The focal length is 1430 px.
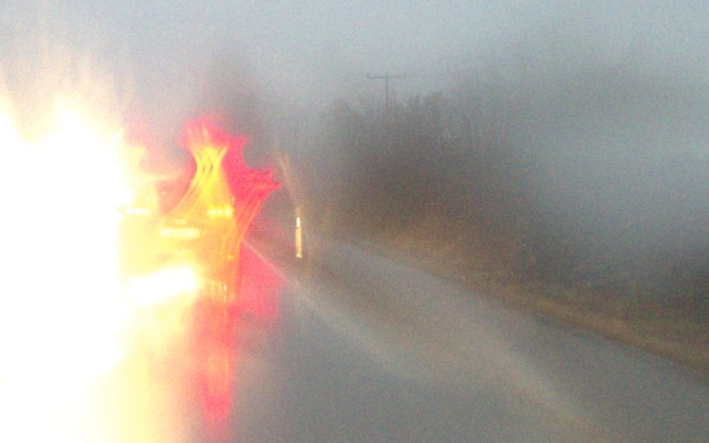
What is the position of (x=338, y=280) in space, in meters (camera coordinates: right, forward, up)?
(-0.29, 25.16, -0.99)

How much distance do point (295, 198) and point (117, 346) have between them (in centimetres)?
1298

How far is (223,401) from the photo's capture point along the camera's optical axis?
18.7 metres

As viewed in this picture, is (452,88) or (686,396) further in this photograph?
(452,88)

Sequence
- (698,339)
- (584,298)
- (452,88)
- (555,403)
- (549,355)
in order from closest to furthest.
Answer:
(555,403) → (549,355) → (698,339) → (584,298) → (452,88)

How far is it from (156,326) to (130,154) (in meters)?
2.19

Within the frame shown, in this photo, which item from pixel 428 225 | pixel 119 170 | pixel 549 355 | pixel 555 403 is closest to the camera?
pixel 555 403

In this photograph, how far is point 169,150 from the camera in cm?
1866

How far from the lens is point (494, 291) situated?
23.9 meters

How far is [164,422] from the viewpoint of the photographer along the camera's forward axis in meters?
18.6

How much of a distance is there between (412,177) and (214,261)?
26489 millimetres

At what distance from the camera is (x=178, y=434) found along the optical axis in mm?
18732

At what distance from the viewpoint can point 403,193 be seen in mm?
44920

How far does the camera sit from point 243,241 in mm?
18883

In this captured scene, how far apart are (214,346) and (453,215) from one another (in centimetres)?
1749

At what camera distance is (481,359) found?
565 inches

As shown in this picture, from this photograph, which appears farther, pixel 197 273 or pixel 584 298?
pixel 584 298

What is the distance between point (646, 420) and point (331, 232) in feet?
67.7

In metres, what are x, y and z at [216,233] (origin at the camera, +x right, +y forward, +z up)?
(-1.80, 18.78, -0.14)

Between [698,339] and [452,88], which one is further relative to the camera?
[452,88]

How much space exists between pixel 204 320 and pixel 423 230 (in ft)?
65.2

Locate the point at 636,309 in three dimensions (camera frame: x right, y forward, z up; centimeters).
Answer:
(389, 2038, -116)

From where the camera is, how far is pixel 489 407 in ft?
35.5
